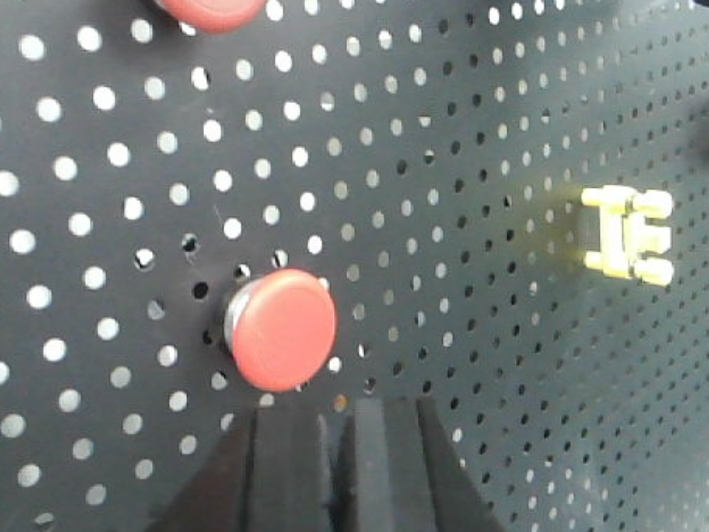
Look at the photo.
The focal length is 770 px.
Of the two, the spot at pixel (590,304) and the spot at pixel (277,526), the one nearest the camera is the spot at pixel (277,526).
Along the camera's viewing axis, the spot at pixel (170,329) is 24.3 cm out.
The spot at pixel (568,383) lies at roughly 40.3 cm from the camera.
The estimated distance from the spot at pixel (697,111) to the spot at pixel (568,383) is 18.2 cm.
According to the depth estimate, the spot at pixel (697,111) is 45.4 cm from the camera.
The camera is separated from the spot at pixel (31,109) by 20.7 cm.
